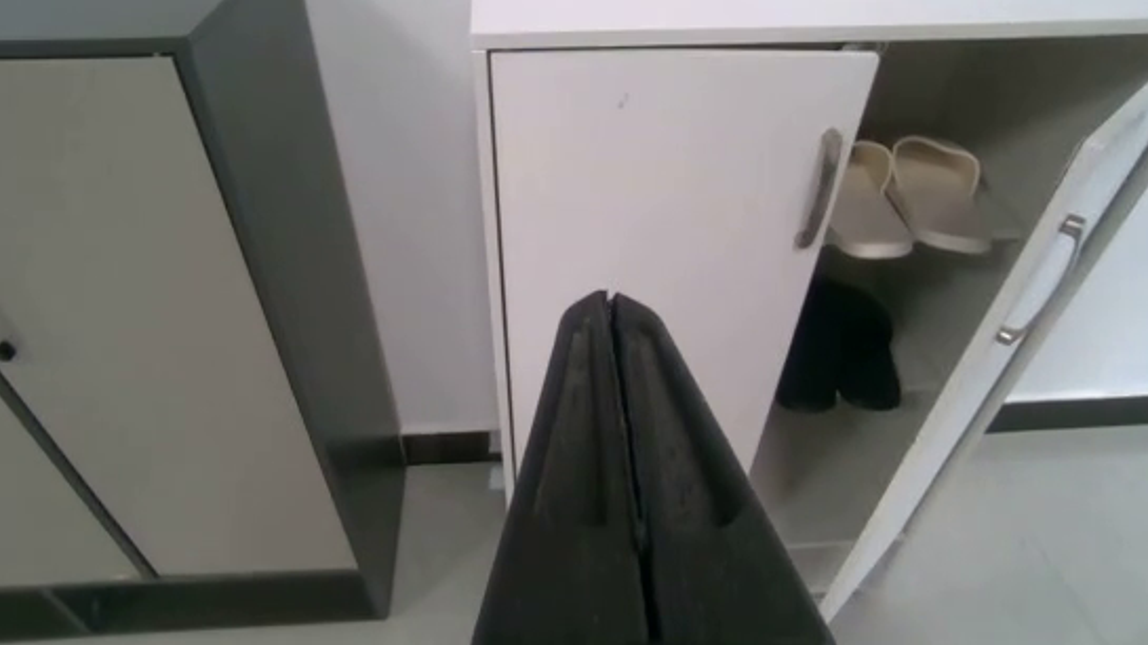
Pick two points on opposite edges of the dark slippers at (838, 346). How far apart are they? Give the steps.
Physical size: about 13.7 cm
Endpoints: (838, 283), (838, 399)
Size in the image = 399 - 283 = 116 px
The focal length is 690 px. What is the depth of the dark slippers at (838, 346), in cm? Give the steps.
Distance from the camera = focal length * physical size / size in the image = 690 * 13.7 / 116 = 81.5 cm
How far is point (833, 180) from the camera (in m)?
0.561
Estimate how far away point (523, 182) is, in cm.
57.6
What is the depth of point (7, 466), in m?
0.734
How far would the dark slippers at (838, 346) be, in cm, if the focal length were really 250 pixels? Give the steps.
Distance from the camera = focal length * physical size / size in the image = 250 * 13.7 / 116 = 29.5 cm
